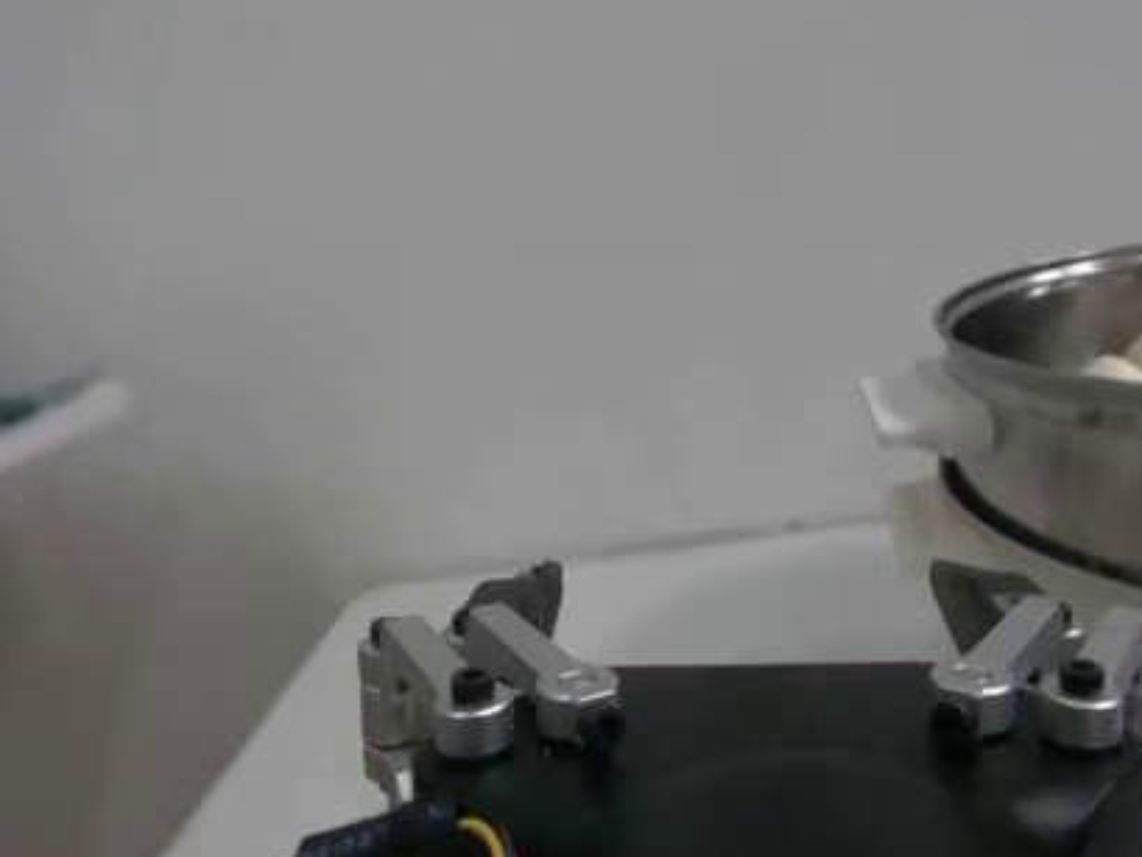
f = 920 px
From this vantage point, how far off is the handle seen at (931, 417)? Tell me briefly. It's roughly 372 mm from the lens.
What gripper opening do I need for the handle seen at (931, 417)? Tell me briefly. roughly 42 mm
